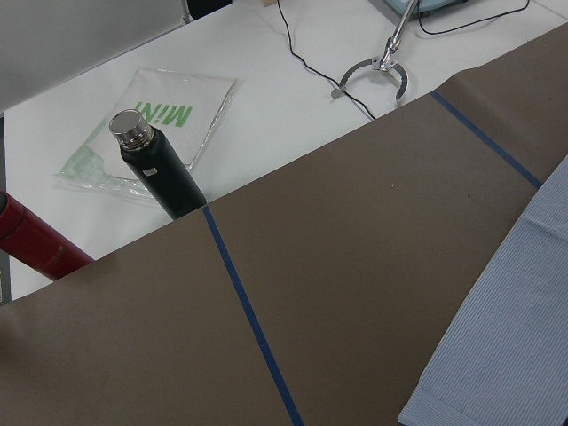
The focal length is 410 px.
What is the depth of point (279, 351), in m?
0.483
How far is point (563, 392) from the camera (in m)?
0.400
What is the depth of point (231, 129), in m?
0.857
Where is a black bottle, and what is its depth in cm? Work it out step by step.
Position in the image: (161, 173)
Edges: (136, 175), (174, 151)
Span in the image = √((174 − 136)² + (175 − 151)²) = 45 px
True span ≈ 6.6 cm
Distance = focal length × true span ÷ span in the image = 410 × 6.6 ÷ 45 = 60.1 cm
